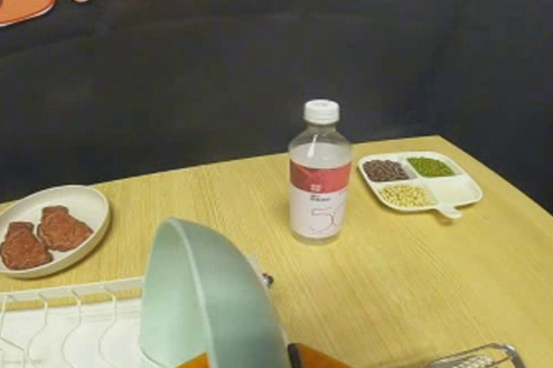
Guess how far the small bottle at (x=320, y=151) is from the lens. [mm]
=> 317 millimetres from the camera.
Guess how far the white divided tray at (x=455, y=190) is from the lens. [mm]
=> 433 millimetres from the camera.
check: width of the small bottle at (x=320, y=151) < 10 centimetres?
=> yes
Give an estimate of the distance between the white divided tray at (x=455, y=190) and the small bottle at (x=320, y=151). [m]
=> I get 0.242 metres.
